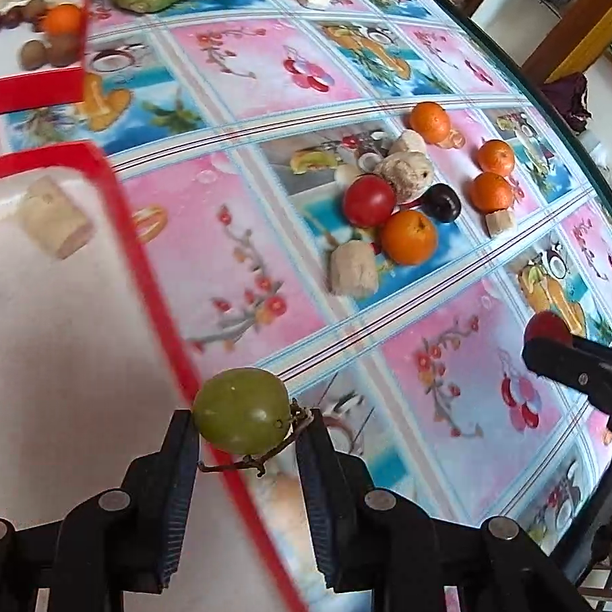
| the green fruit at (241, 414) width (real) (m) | 0.03 |
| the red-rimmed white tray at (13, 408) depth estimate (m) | 0.16 |
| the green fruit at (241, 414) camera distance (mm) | 109 |
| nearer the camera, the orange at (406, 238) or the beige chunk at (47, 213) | beige chunk |
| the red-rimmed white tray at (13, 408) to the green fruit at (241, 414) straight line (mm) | 118 |
